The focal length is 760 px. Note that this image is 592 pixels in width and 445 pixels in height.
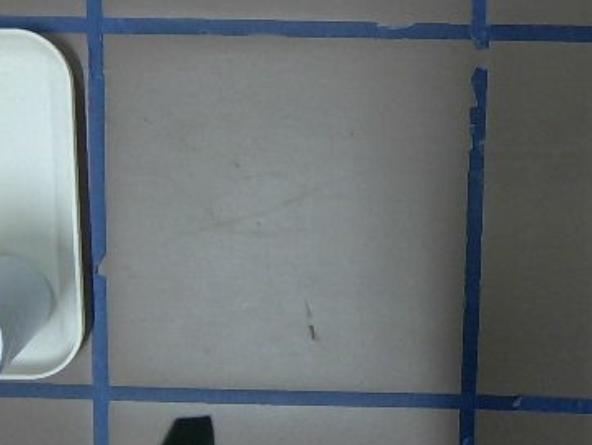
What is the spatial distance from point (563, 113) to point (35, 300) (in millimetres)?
347

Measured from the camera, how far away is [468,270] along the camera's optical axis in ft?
1.58

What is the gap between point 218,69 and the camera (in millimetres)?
479

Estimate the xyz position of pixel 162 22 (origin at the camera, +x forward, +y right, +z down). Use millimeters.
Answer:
(478, -83, -126)

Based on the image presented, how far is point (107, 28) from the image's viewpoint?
48.3 centimetres

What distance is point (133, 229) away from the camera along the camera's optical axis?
0.51m

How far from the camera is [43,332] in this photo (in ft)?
1.72

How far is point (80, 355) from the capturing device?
52.8 centimetres

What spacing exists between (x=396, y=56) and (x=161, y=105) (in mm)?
152

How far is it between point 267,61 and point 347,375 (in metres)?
0.21

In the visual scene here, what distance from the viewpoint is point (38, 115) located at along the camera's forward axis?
0.50 meters

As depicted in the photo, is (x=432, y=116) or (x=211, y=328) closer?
(x=432, y=116)

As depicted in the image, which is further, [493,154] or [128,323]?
[128,323]

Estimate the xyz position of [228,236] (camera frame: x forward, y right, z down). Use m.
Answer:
(0.500, -0.043, 0.009)

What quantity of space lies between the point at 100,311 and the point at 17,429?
0.10 meters

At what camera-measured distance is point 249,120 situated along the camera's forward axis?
48.3 cm

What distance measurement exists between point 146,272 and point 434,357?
0.641 ft

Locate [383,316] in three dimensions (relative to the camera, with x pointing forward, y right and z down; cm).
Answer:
(49.6, 5.7, 6.1)

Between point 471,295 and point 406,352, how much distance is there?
5.7cm

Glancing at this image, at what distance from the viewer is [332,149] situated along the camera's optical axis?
0.48 metres

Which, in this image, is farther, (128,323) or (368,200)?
(128,323)
